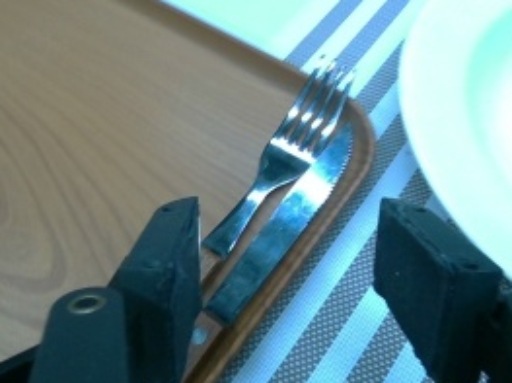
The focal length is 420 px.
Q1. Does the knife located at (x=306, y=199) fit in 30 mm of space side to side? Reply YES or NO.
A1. YES

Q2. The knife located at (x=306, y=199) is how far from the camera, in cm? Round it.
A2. 18 cm

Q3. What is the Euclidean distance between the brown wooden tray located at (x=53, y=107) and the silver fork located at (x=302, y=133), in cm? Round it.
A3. 13 cm

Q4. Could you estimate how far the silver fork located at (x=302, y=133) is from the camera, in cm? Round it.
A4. 20 cm

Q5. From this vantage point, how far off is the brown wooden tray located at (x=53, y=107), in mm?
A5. 223 mm

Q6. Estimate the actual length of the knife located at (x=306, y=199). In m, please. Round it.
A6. 0.10 m

